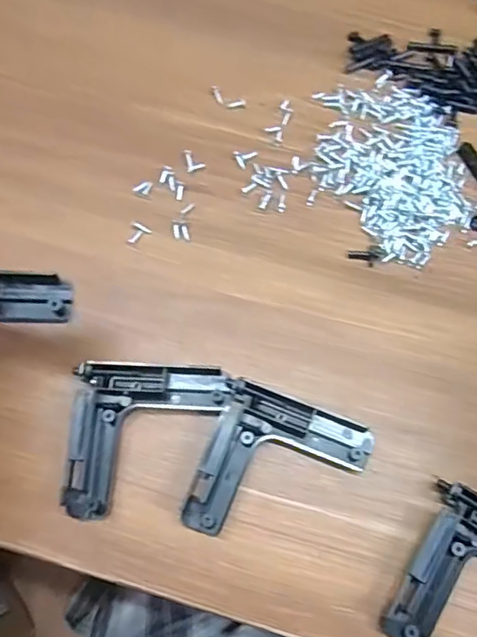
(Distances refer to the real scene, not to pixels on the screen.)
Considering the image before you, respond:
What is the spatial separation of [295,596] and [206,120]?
0.272 meters

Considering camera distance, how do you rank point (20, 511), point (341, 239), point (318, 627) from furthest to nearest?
1. point (341, 239)
2. point (20, 511)
3. point (318, 627)

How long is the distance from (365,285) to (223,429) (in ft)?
0.368

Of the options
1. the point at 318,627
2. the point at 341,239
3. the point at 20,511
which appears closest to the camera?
the point at 318,627

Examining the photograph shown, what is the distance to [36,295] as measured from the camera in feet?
0.814

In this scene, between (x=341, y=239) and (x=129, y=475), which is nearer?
(x=129, y=475)

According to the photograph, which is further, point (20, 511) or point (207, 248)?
point (207, 248)

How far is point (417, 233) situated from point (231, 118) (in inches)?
5.26

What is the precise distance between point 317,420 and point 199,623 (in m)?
0.245

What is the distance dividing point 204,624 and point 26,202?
13.03 inches

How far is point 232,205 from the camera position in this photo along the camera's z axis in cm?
31.3

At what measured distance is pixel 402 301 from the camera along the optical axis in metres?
0.287

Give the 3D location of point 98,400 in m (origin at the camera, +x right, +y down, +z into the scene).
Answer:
(-0.069, 0.041, 0.266)

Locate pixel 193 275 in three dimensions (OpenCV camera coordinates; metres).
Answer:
(-0.024, -0.023, 0.298)

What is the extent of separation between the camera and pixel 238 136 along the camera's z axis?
328 millimetres

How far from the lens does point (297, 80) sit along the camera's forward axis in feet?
1.117

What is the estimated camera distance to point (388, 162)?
1.029ft

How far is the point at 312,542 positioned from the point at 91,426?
0.397ft

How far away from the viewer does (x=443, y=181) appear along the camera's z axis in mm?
308

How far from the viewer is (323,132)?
12.75 inches

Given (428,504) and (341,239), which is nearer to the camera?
(428,504)

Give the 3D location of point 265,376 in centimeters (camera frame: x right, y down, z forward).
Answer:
(1.5, 3.1, 28.2)

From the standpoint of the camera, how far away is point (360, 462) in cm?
25.9
